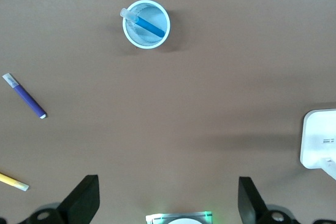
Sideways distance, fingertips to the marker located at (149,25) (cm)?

6.2 cm to the left

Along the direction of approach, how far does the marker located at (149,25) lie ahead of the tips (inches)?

13.6 in

